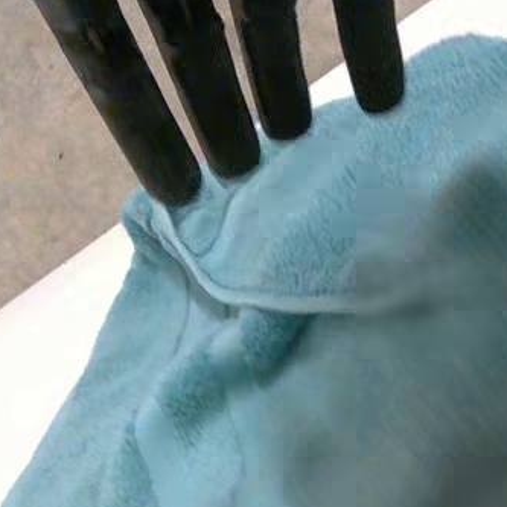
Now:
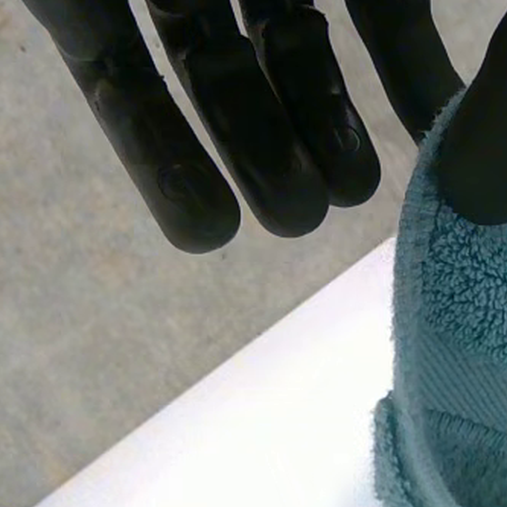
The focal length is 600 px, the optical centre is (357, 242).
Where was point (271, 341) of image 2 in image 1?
[111, 238]
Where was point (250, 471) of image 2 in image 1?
[65, 344]
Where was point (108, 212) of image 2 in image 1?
out of view
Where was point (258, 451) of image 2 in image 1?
[74, 328]
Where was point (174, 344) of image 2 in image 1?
[18, 242]
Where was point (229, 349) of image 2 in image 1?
[74, 246]
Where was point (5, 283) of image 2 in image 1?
out of view
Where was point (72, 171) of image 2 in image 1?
out of view
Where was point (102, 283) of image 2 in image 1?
out of view
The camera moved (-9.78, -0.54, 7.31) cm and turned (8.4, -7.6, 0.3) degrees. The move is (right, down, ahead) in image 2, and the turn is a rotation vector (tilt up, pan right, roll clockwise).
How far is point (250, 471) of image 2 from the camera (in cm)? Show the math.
Match in image 1: (65, 344)
Lens distortion: small
Corrected for the turn = (65, 344) rotated by (-8.4, 7.6, -0.3) degrees = (150, 431)
Parallax in x = 150 - 250 = -100 px
Pixels from centre = 150 - 357 = -207 px
Depth = (focal length * move right - pixels from centre * move ahead) / parallax = (600 * (-9.78) - (-207) * 7.31) / (-100) = (-5868 - (-1513.17)) / (-100) = -4354.83 / (-100) = 43.5 cm
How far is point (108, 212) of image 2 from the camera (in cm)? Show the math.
Match in image 1: out of view, so can't triangulate
Depth by eye ≈ 61.5 cm
